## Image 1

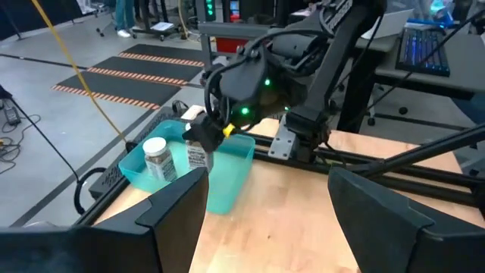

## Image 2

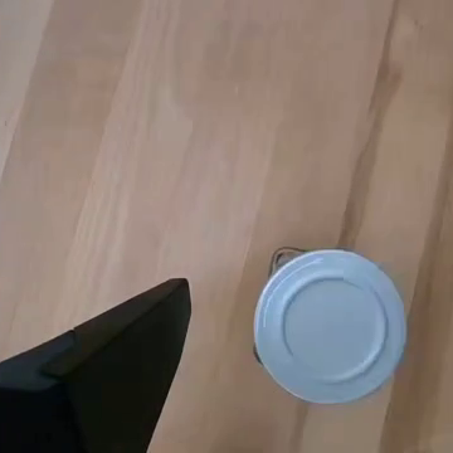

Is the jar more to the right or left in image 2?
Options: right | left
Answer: right
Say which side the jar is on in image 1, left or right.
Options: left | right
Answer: left
